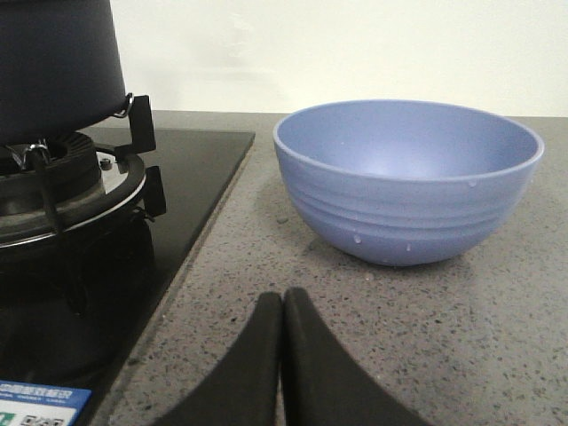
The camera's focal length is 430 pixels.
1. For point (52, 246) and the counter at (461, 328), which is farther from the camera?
Point (52, 246).
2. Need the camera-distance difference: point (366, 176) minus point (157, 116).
About -14.2 in.
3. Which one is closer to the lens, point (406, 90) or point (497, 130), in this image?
Point (497, 130).
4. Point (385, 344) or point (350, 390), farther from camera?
Point (385, 344).
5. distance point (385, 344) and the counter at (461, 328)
About 1.6 in.
